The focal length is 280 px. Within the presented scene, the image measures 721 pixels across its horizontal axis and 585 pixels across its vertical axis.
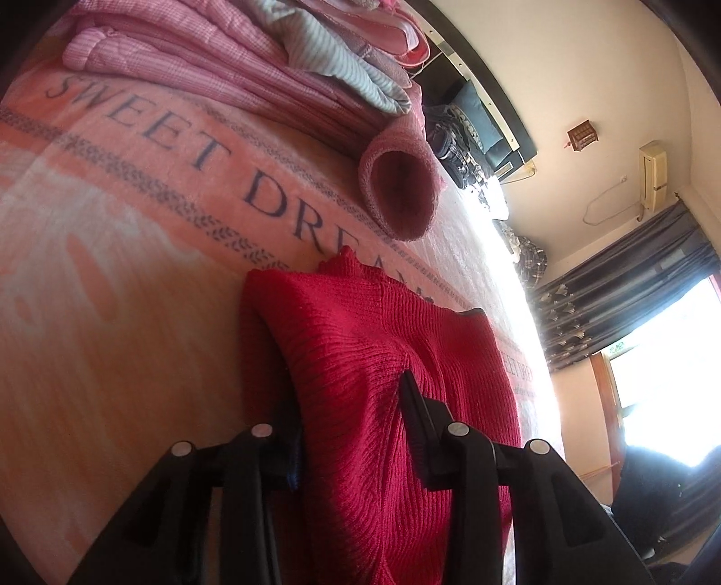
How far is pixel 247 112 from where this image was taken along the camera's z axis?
0.20 meters

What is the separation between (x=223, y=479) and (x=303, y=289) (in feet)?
0.30

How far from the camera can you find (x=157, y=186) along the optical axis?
0.358ft

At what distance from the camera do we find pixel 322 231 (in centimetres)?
20.7

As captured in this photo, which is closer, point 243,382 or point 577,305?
point 243,382

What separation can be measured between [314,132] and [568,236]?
2.88 metres

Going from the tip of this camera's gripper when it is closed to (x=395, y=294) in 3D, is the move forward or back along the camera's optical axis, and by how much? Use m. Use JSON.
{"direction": "forward", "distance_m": 0.073}

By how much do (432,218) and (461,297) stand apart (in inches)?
6.42

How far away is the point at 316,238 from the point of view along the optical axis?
197 mm

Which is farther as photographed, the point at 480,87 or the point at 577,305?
the point at 577,305

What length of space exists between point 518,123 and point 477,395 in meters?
1.87

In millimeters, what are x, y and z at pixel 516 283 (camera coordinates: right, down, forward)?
(700, -103, 1094)

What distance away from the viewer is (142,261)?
9.5cm

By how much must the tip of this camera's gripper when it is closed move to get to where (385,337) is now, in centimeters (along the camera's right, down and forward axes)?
(1.5, -1.6, 3.0)

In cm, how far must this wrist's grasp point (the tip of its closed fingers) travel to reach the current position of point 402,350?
3.8

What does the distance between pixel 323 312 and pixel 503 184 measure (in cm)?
207.1

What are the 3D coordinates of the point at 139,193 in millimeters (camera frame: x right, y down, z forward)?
(-114, -58, 100)

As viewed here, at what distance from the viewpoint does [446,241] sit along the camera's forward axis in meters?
0.46

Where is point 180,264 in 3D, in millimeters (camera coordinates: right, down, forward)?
(-86, -20, 111)

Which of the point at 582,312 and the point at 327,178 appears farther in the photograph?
the point at 582,312

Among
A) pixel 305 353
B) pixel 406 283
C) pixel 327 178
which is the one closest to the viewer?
pixel 305 353

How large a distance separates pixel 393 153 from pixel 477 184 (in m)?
1.15

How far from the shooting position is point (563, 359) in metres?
2.06

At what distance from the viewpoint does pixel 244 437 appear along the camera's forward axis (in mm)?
74

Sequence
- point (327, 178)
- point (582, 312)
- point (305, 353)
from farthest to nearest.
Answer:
point (582, 312)
point (327, 178)
point (305, 353)

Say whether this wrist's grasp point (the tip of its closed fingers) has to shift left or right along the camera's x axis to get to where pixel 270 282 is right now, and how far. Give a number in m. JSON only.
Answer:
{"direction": "left", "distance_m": 0.042}

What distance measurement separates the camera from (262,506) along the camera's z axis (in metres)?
0.05
